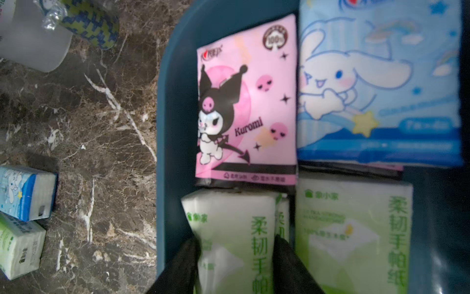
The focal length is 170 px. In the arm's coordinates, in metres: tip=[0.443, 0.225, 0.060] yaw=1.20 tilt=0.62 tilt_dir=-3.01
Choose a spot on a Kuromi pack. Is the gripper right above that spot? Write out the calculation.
Kuromi pack: at (245, 102)
Going straight down, the gripper lands at: (233, 245)
Gap right in the picture: about 0.011 m
Gap up in the picture: about 0.071 m
Picture right, in the arm's axes = (cos(yaw), sin(yaw)) = (cos(1.20), sin(1.20)) = (0.362, 0.932)
Picture up, in the arm's axes = (-sin(yaw), cos(yaw)) = (-0.932, 0.362)
Move = gap right * picture right + gap up * picture up = 0.011 * (0.362, 0.932) + 0.071 * (-0.932, 0.362) = (-0.062, 0.036) m
Target = tip + move = (0.443, 0.225) + (-0.062, 0.036) = (0.381, 0.261) m
Length of the move = sqrt((-0.062)^2 + 0.036^2) = 0.072 m
Lined up (within 0.02 m)? 0.072 >= 0.02, so no
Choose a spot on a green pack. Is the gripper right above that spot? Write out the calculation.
Green pack: at (234, 216)
Going straight down, the gripper lands at: (233, 245)
Gap right in the picture: about 0.007 m
Gap up in the picture: about 0.021 m
Picture right, in the arm's axes = (cos(yaw), sin(yaw)) = (cos(1.20), sin(1.20)) = (0.362, 0.932)
Picture up, in the arm's axes = (-sin(yaw), cos(yaw)) = (-0.932, 0.362)
Move = gap right * picture right + gap up * picture up = 0.007 * (0.362, 0.932) + 0.021 * (-0.932, 0.362) = (-0.017, 0.014) m
Target = tip + move = (0.443, 0.225) + (-0.017, 0.014) = (0.426, 0.239) m
Length of the move = sqrt((-0.017)^2 + 0.014^2) = 0.022 m
Lined up (within 0.02 m)? 0.022 >= 0.02, so no
